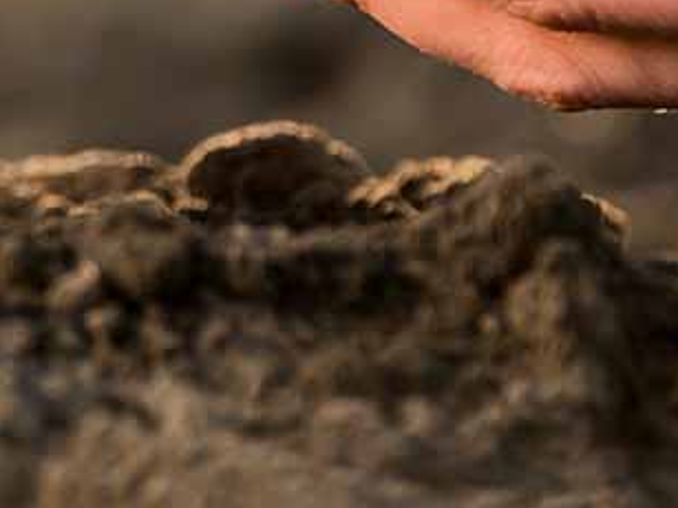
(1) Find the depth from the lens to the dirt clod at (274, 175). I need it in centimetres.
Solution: approx. 43.2 centimeters
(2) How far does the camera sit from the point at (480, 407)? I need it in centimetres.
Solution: approx. 33.7 centimeters
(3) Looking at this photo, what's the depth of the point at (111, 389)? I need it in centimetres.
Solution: approx. 33.7 centimeters
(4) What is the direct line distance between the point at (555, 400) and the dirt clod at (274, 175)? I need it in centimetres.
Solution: approx. 10.0 centimeters
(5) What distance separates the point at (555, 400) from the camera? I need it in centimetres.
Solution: approx. 33.6 centimeters
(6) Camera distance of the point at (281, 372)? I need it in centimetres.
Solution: approx. 34.3 centimeters
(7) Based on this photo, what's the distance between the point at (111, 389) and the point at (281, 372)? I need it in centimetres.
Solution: approx. 2.1 centimeters
